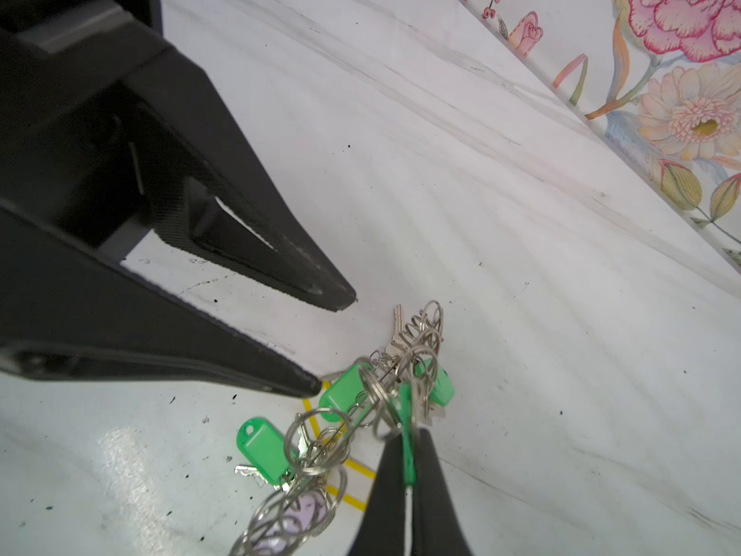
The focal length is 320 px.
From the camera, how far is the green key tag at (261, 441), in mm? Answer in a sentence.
The estimated depth of the green key tag at (261, 441) from the camera is 222 mm.
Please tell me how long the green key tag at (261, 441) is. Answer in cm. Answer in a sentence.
The longest side of the green key tag at (261, 441) is approximately 4 cm.
